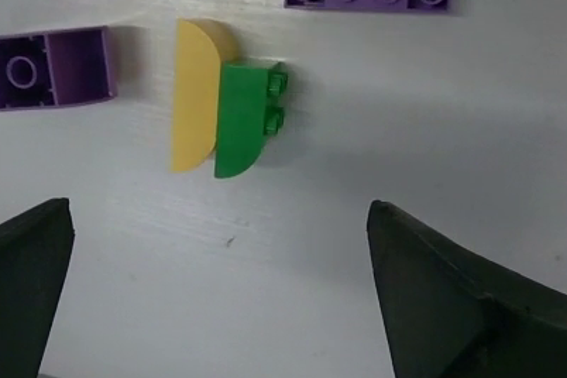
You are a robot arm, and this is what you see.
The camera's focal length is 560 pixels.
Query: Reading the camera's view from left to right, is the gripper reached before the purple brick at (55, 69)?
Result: no
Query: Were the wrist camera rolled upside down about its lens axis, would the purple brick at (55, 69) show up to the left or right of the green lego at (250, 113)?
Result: right
